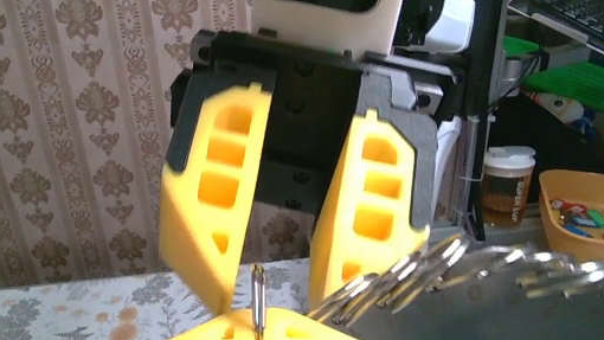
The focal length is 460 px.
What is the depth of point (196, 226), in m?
0.118
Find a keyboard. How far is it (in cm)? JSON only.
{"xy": [591, 7], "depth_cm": 67.1}
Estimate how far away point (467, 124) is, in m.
0.781
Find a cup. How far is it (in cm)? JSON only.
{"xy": [509, 165], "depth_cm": 79.0}
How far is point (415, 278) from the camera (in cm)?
10.0
